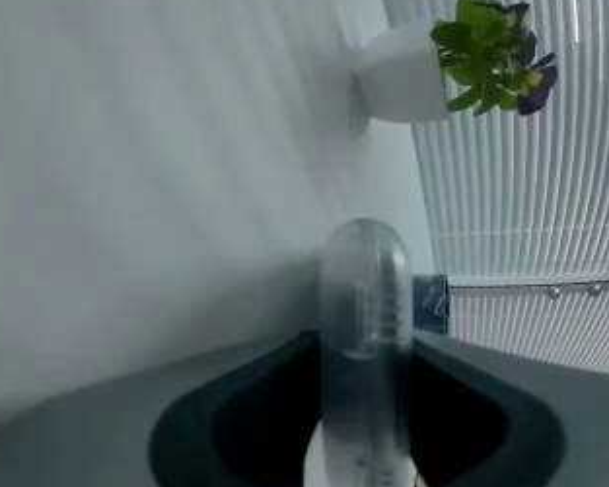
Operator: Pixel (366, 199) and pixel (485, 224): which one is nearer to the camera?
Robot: Should be pixel (366, 199).
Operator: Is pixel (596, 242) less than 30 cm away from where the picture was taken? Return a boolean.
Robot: False
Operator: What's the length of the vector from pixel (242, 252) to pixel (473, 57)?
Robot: That's roughly 19.2 cm.
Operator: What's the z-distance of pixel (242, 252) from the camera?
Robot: The depth is 10.6 cm.
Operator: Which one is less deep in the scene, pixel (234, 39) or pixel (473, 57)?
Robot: Pixel (234, 39) is the nearer one.
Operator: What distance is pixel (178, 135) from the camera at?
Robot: About 8.0 cm.
